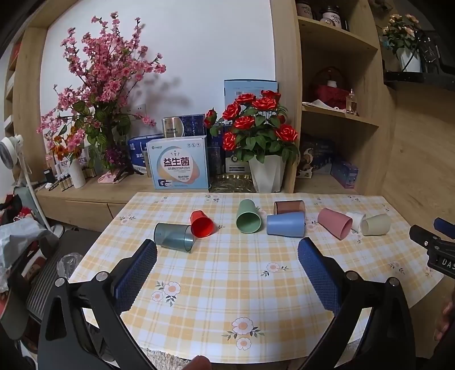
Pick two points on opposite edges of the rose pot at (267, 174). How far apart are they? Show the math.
Actual size ≈ 13.4 cm
Opposite edges: (251, 175), (283, 173)
Size in pixels = √((283 − 251)² + (175 − 173)²) = 32 px
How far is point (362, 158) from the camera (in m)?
0.677
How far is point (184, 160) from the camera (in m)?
0.748
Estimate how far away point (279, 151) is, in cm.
59.6
